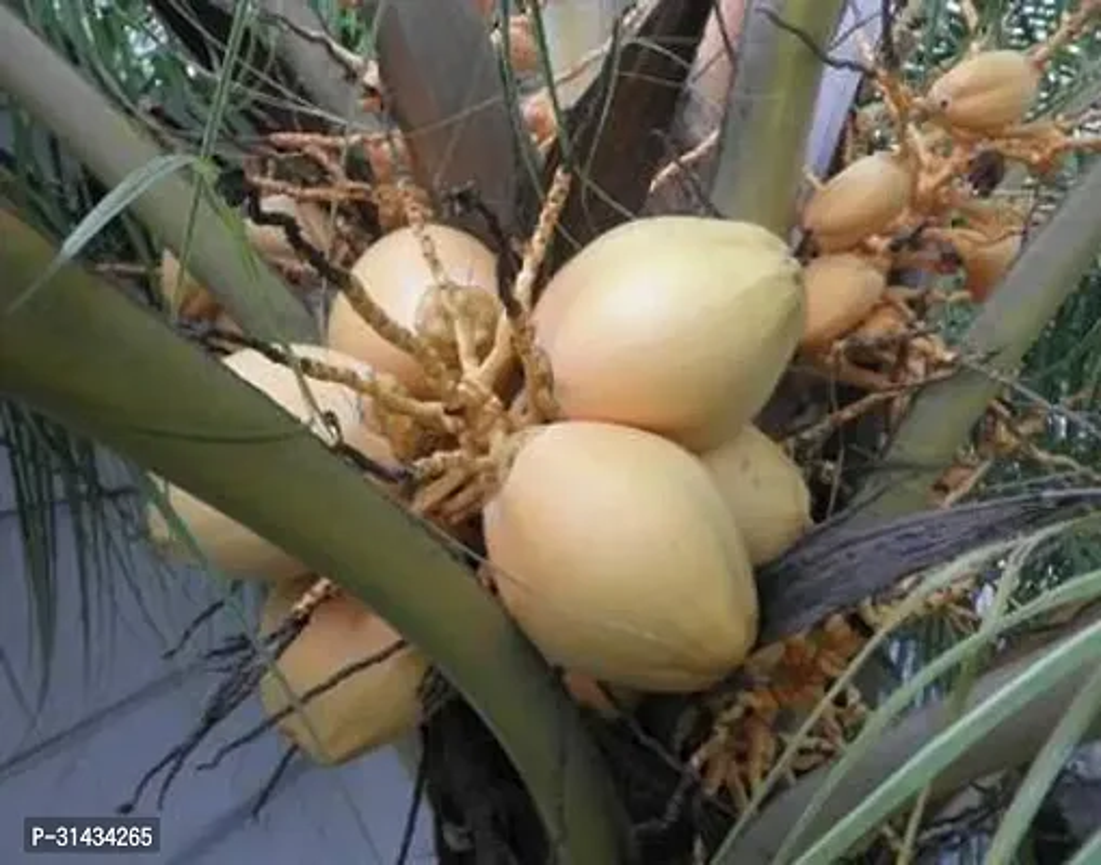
Operator: How far from the camera would you say the coconut bunch at (539, 459) is?
a. 1.2m
b. 2.6m
c. 1.8m
d. 0.8m
Robot: c. 1.8m
Operator: How far into the scene is point (846, 249), counting from the camera?
a. 1.0m
b. 2.1m
c. 4.5m
Robot: b. 2.1m
Operator: Is the camera closer to point (364, 158) than to point (286, 485)?
a. No
b. Yes
Robot: a. No
Operator: how far away is point (846, 249) from the coconut bunch at (539, 459)
(Unit: m) Roughly is fine.
Robot: 0.4m.
Operator: Estimate depth: point (299, 111).
a. 2.1m
b. 0.3m
c. 0.6m
d. 1.1m
Robot: a. 2.1m
